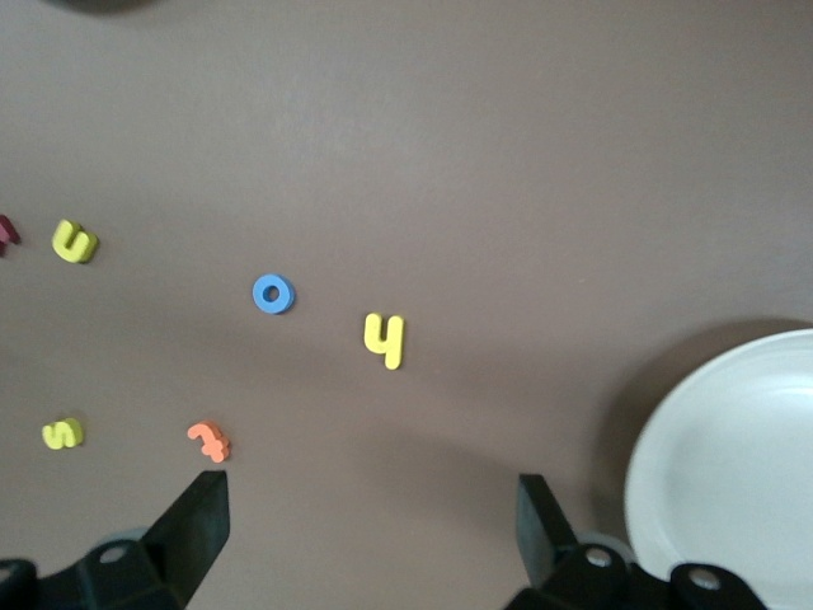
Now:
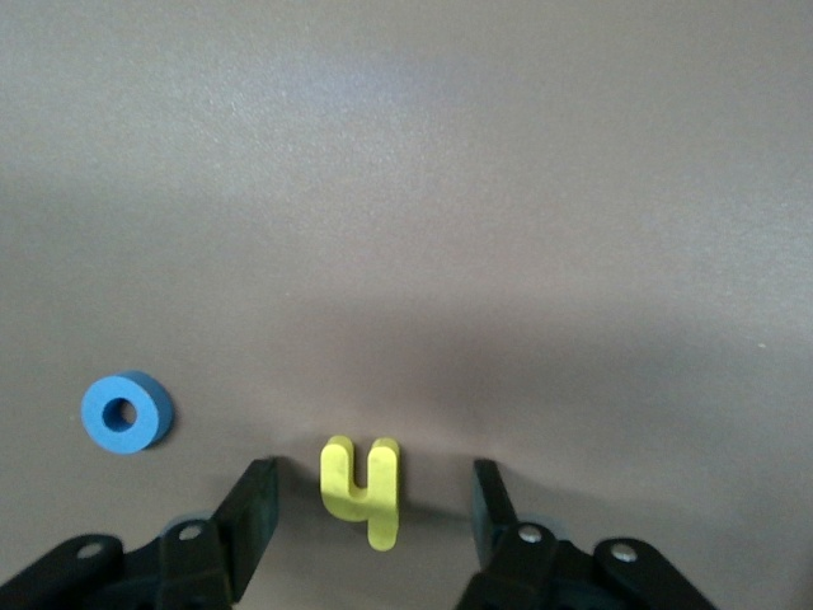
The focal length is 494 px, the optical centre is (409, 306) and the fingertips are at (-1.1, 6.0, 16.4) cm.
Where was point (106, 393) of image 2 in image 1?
[265, 283]
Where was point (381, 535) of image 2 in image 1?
[392, 361]
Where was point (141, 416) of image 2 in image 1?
[281, 294]
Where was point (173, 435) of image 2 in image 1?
[294, 307]
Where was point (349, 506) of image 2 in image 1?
[377, 345]
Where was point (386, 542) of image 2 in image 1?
[394, 365]
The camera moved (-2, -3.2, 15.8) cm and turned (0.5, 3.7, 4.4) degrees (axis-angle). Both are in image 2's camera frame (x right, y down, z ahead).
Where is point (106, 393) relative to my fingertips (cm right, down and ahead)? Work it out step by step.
Same point in image 1: (265, 283)
Lens distortion: small
Corrected for the turn = (265, 283) rotated by (-0.5, -3.7, -4.4) degrees = (229, 299)
Shift in x = 229 − 106 = 123 px
Pixels from centre = 229 − 409 = -180 px
Depth = (focal length × move right − pixels from centre × move ahead) ÷ shift = (494 × (-2) − (-180) × 15.8) ÷ 123 = (-988 − (-2844)) ÷ 123 = 1856 ÷ 123 = 15.1 cm
Right of the camera = (x − centre x) × depth ÷ focal length = (106 − 409) × 15.1 ÷ 494 = -9.3 cm
Down from the camera = (y − centre y) × depth ÷ focal length = (393 − 306) × 15.1 ÷ 494 = 2.7 cm
Offset = (right, down, depth) − fingertips = (-9.3, 2.7, 15.1) − (-1.1, 6.0, 16.4) = (-8.2, -3.3, -1.3) cm
Between the fingers? no
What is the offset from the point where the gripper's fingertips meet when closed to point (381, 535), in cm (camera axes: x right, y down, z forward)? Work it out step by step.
Same point in image 1: (392, 361)
Lens distortion: small
Corrected for the turn = (392, 361) rotated by (-0.5, -3.7, -4.4) degrees = (364, 368)
Shift in y = 368 − 535 = -167 px
Pixels from centre = 368 − 306 = 62 px
Depth = (focal length × move down − pixels from centre × move ahead) ÷ shift = (494 × (-3.2) − 62 × 15.8) ÷ (-167) = (-1580.8 − 979.6) ÷ (-167) = -2560.4 ÷ (-167) = 15.3 cm
Right of the camera = (x − centre x) × depth ÷ focal length = (381 − 409) × 15.3 ÷ 494 = -0.9 cm
Down from the camera = (y − centre y) × depth ÷ focal length = (535 − 306) × 15.3 ÷ 494 = 7.1 cm
Offset = (right, down, depth) − fingertips = (-0.9, 7.1, 15.3) − (-1.1, 6.0, 16.4) = (0.2, 1.1, -1.1) cm
Between the fingers? maybe
